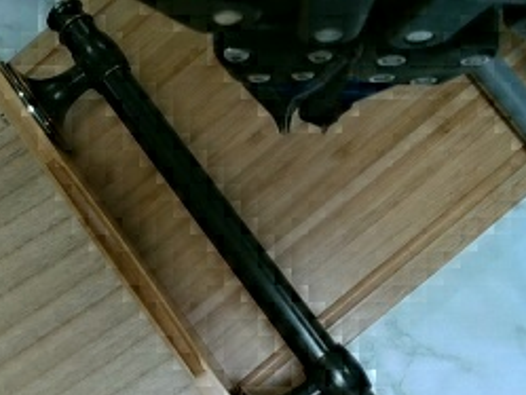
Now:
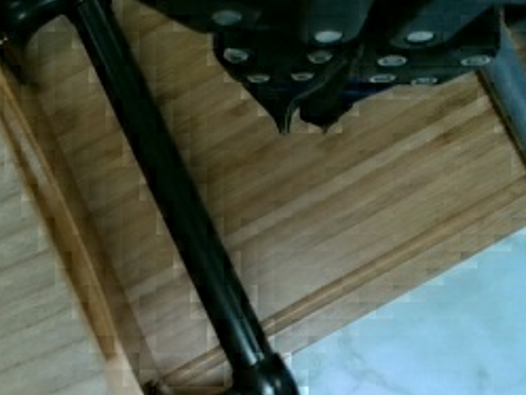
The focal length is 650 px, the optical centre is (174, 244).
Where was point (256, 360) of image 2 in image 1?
[322, 351]
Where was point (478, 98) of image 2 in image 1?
[465, 89]
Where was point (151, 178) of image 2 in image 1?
[197, 212]
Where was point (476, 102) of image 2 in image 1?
[464, 92]
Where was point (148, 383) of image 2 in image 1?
[231, 389]
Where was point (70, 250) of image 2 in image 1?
[139, 286]
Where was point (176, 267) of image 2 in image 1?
[228, 284]
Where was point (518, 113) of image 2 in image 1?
[503, 93]
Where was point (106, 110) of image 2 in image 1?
[140, 159]
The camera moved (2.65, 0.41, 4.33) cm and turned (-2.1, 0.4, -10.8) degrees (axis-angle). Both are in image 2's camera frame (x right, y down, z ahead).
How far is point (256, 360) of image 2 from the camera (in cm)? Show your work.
Same point in image 1: (322, 351)
Lens distortion: small
Without the rotation = (322, 351) rotated by (2.1, -0.4, 10.8) degrees = (296, 352)
Parallax in x = 296 - 256 = 40 px
Pixels from centre = 296 - 174 = 122 px
Depth = (focal length * move right - pixels from centre * move ahead) / parallax = (650 * 2.65 - 122 * 4.33) / 40 = (1722.5 - 528.26) / 40 = 1194.24 / 40 = 29.9 cm
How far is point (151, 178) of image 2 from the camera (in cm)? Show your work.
Same point in image 1: (197, 212)
Lens distortion: small
Without the rotation = (197, 212) rotated by (2.1, -0.4, 10.8) degrees = (200, 193)
Parallax in x = 200 - 151 = 49 px
Pixels from centre = 200 - 174 = 26 px
Depth = (focal length * move right - pixels from centre * move ahead) / parallax = (650 * 2.65 - 26 * 4.33) / 49 = (1722.5 - 112.58) / 49 = 1609.92 / 49 = 32.9 cm
